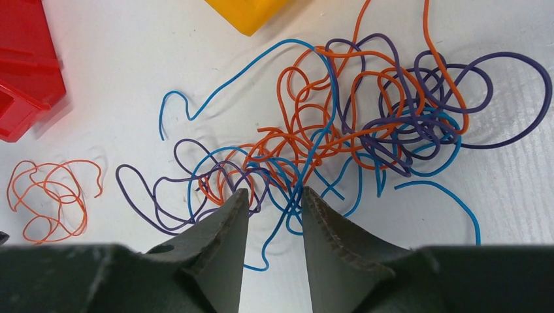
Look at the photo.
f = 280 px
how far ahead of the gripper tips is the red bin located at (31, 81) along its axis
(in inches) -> 7
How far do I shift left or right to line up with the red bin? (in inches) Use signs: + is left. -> 10
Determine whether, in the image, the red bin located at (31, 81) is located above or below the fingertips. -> above
